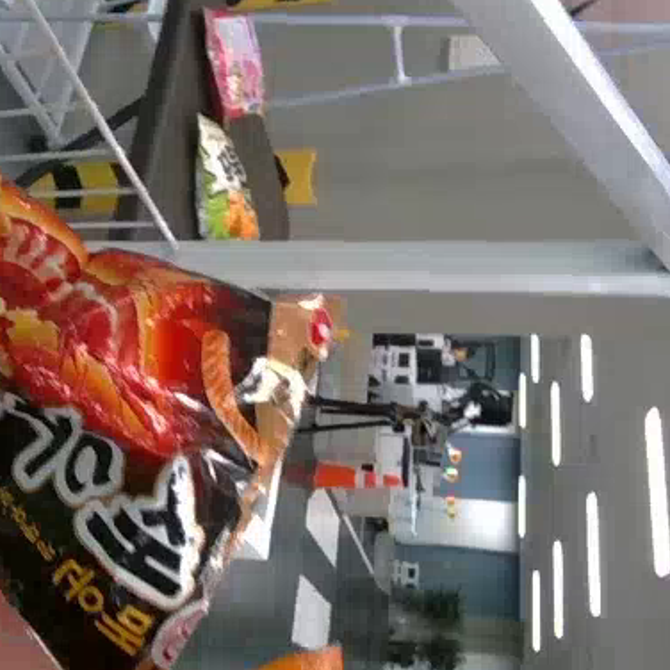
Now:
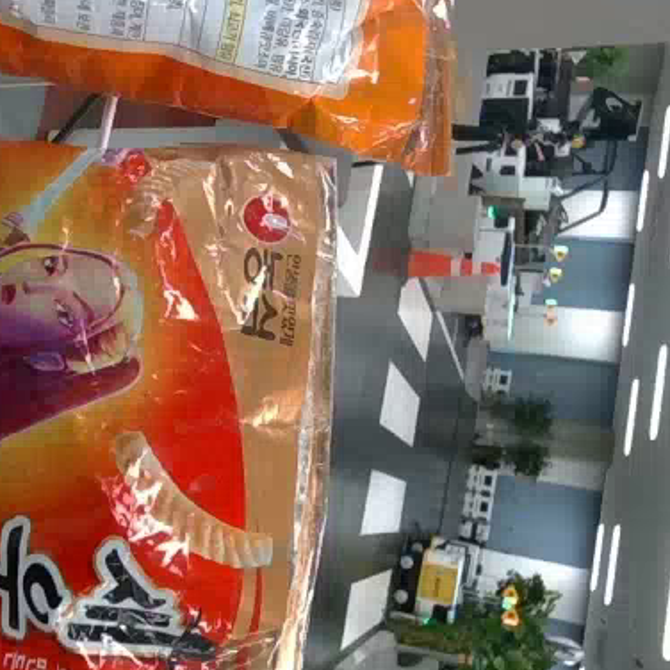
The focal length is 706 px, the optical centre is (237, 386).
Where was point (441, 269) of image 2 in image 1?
[345, 481]
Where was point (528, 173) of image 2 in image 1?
[420, 379]
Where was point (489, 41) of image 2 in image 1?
[378, 323]
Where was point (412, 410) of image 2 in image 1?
[324, 618]
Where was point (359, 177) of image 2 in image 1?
hidden
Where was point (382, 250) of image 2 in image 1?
[288, 461]
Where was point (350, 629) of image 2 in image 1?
out of view
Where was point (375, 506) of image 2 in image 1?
out of view
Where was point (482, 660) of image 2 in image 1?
out of view
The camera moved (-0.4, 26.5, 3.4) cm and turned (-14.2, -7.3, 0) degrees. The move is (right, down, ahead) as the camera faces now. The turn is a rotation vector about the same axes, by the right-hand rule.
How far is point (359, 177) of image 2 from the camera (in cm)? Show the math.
Match in image 1: hidden, so can't triangulate
Depth ≈ 212.5 cm
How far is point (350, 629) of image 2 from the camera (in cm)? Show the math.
Match in image 1: out of view, so can't triangulate
Depth ≈ 583.3 cm
